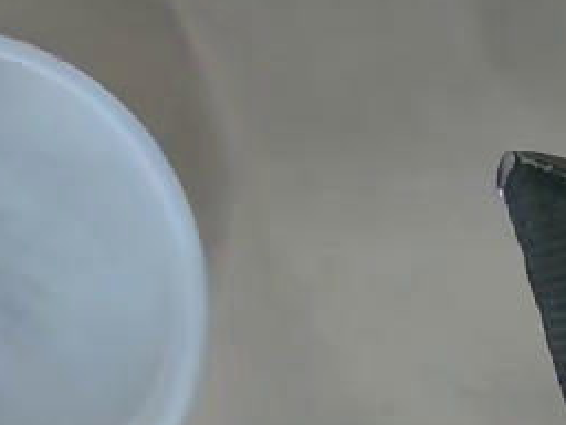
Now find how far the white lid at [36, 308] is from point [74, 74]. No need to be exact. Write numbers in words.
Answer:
thirty-one millimetres
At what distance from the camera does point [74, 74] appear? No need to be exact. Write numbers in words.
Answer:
one hundred nine millimetres
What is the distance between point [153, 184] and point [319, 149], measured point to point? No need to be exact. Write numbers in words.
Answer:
twenty-three millimetres
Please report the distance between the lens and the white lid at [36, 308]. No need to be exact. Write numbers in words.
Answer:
one hundred eleven millimetres
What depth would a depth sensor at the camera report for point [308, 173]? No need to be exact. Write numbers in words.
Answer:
one hundred twenty millimetres
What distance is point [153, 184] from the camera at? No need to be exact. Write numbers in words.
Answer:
one hundred fourteen millimetres
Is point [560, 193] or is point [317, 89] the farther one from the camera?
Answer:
point [317, 89]
